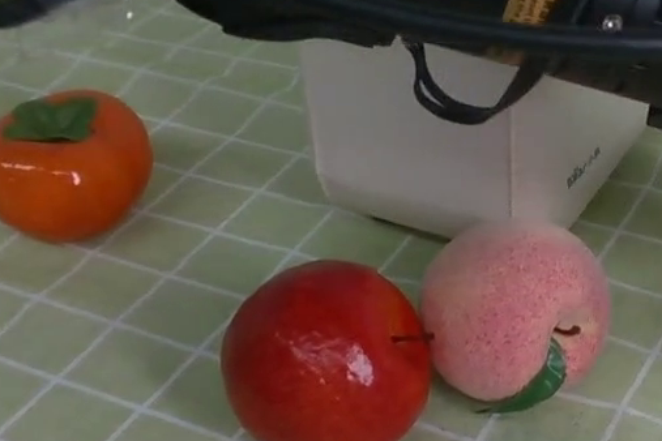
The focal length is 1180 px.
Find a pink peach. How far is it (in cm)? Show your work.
Position in the image: (519, 279)
Edge pixels: (424, 327), (607, 285)
Span in the image = √((607 - 424)² + (327 - 285)²) = 188 px
True span ≈ 7.6 cm
Distance from the camera = focal length × true span / span in the image = 1180 × 7.6 / 188 = 47.7 cm
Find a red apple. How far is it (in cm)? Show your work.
Position in the image: (327, 371)
Edge pixels: (228, 393), (424, 334)
Span in the image = √((424 - 228)² + (393 - 334)²) = 205 px
True span ≈ 8.0 cm
Distance from the camera = focal length × true span / span in the image = 1180 × 8.0 / 205 = 46.0 cm
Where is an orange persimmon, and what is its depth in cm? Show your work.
Position in the image: (65, 159)
Edge pixels: (46, 96), (82, 239)
Span in the image = √((82 - 46)² + (239 - 96)²) = 147 px
True span ≈ 7.6 cm
Distance from the camera = focal length × true span / span in the image = 1180 × 7.6 / 147 = 61.0 cm
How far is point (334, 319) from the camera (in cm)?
44.7
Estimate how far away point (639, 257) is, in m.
0.578
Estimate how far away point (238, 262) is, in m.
0.599
